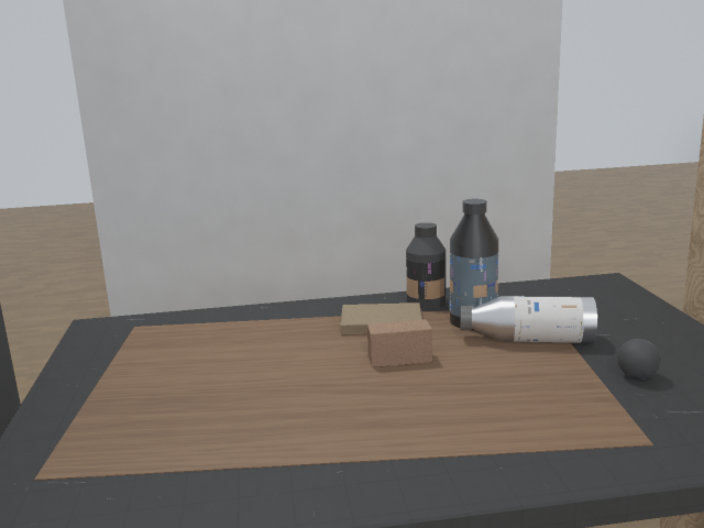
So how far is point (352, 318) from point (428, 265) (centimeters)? 12.9 cm
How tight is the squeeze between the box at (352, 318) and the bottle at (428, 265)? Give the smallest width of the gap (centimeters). 1.4 cm
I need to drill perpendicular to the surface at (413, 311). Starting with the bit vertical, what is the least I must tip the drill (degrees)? 0 deg
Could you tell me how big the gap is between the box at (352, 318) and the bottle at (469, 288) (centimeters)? 3.7 cm
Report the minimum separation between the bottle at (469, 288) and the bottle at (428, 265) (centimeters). 3.5 cm
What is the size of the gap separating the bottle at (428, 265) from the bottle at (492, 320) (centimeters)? 9.3 cm
